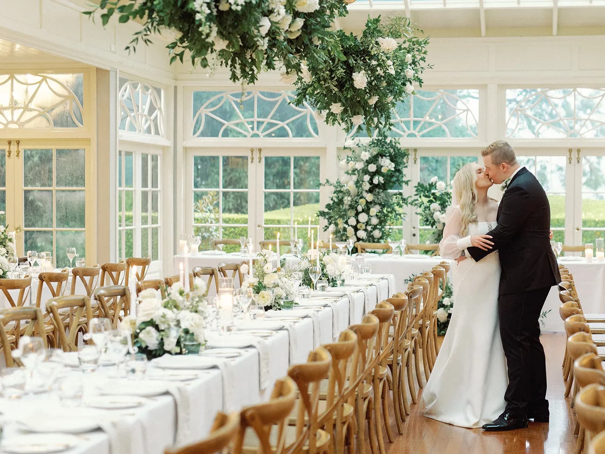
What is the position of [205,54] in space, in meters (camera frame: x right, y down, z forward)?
(-0.48, -0.85, 3.59)

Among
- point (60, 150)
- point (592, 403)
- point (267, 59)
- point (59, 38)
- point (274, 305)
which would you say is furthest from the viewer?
point (60, 150)

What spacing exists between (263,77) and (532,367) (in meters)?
7.35

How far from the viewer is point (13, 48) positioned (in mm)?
8531

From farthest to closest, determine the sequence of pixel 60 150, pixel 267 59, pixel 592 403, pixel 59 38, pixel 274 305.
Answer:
pixel 60 150 → pixel 59 38 → pixel 274 305 → pixel 267 59 → pixel 592 403

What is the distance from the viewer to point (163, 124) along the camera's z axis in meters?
11.2

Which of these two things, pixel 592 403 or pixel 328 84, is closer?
pixel 592 403

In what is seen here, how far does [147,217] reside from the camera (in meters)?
10.8

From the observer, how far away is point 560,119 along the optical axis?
35.1 ft

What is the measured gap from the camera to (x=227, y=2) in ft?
11.0

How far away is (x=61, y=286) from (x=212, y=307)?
117 inches

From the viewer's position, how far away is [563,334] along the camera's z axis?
8.64m

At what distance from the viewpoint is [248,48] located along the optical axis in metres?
3.78

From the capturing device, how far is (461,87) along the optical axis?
10.9 m

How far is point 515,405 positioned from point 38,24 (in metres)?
6.02

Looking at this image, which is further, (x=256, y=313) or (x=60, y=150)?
(x=60, y=150)

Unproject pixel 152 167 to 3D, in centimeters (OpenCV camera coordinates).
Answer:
(-226, -89, 1098)

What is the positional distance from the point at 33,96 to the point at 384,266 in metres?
4.99

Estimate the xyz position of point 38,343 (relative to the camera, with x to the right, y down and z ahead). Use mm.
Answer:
(-942, 416, 2604)

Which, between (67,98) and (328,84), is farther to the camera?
(67,98)

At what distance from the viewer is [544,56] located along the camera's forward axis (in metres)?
10.6

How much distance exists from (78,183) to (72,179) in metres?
0.10

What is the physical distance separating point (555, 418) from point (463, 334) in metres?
0.94
